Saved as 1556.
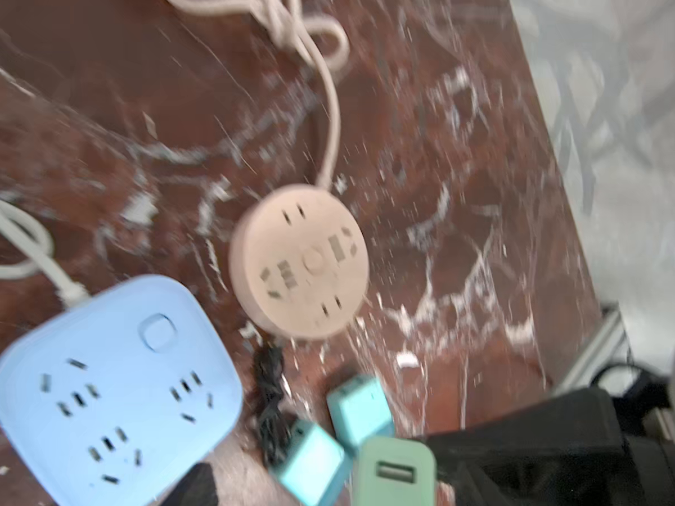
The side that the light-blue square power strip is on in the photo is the left.
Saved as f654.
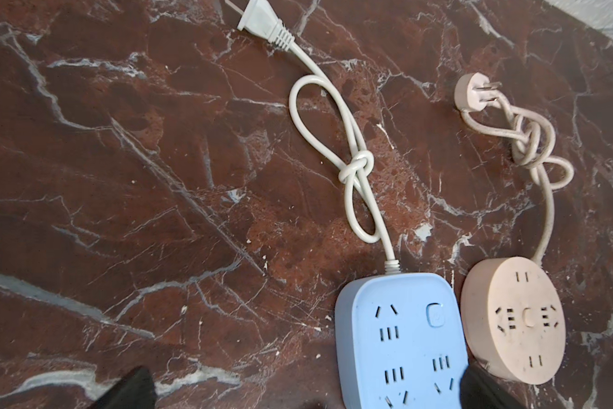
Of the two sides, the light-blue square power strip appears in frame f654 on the right.
